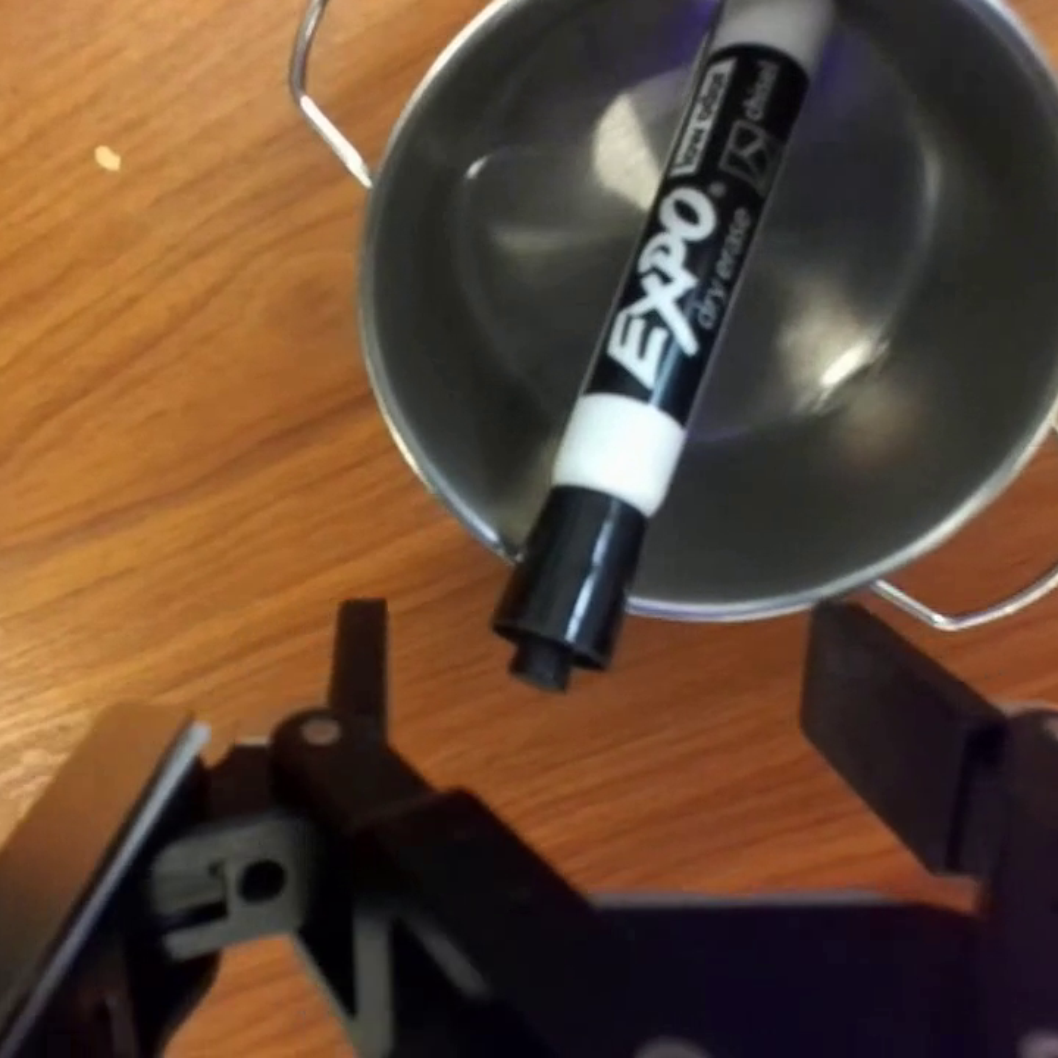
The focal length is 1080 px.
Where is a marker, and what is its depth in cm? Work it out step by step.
Position in the image: (673, 296)
Opposite edges: (609, 317), (713, 354)
Apparent size = √((713 - 609)² + (354 - 317)²) = 110 px
Real size ≈ 1.6 cm
Distance = focal length × real size / apparent size = 1080 × 1.6 / 110 = 15.7 cm
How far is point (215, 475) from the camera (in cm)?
25.1
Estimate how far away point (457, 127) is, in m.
0.185
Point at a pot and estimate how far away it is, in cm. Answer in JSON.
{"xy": [952, 310], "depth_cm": 18.5}
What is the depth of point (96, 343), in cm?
24.4
